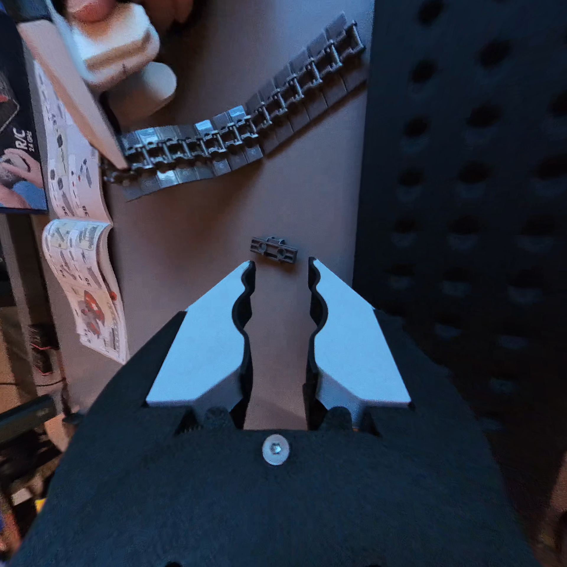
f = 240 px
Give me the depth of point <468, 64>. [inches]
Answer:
3.7
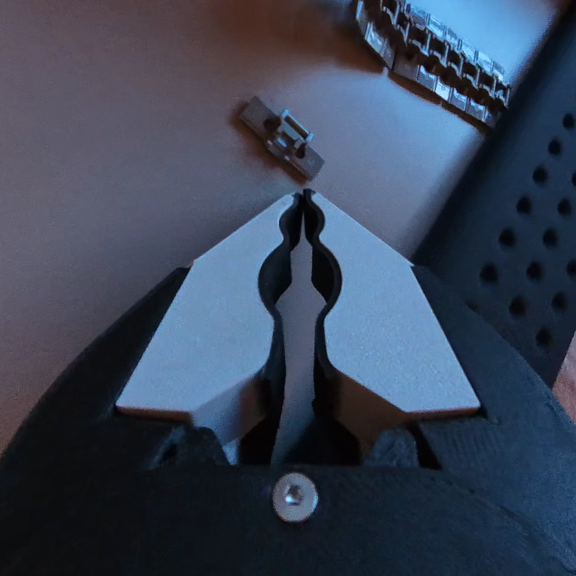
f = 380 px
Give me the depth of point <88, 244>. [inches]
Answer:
4.9
